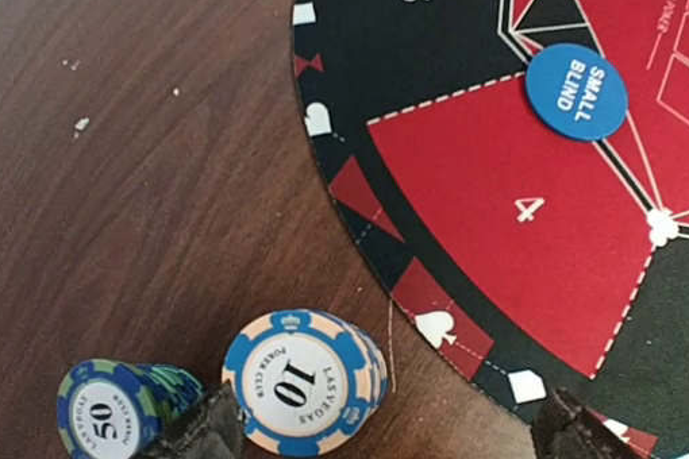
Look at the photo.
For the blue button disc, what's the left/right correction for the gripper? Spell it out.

Right by three inches.

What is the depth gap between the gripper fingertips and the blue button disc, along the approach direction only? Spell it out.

Five inches.

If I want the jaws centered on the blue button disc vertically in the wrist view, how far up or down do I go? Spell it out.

Up by two inches.

